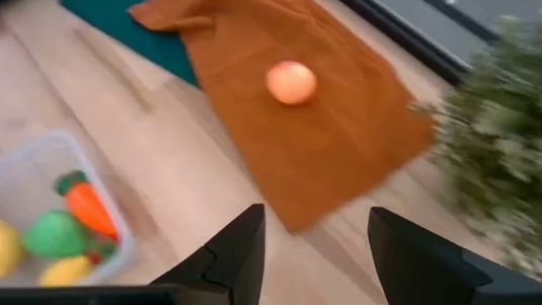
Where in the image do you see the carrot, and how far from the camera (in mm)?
(92, 211), 347 mm

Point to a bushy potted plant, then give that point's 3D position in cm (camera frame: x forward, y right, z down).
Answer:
(537, 152), at (19.4, 16.3, 0.0)

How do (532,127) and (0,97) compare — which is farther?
(0,97)

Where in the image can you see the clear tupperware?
(1, 176)

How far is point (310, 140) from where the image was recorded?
395 mm

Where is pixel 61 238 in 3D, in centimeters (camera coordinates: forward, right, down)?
(33.0, -20.9, 8.6)

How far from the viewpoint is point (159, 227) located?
37.2cm

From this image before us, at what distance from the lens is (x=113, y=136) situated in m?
0.424

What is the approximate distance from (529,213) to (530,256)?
1.63 inches

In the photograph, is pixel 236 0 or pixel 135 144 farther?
pixel 236 0

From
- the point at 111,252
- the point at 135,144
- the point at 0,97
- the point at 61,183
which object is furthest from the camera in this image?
the point at 0,97

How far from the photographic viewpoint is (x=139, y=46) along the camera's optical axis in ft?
1.562

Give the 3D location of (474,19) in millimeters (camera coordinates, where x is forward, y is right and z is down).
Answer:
(484, 304, -198)

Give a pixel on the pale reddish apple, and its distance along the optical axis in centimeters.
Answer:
(291, 82), 38.5 centimeters

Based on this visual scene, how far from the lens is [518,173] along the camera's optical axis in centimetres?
20.5

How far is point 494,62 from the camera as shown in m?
0.242

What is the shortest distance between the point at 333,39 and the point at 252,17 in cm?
11.6

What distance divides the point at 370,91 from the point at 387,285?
355 mm

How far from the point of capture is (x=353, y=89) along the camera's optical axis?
415mm

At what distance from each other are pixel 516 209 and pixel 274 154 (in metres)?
0.244

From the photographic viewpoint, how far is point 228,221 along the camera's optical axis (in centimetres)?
37.0
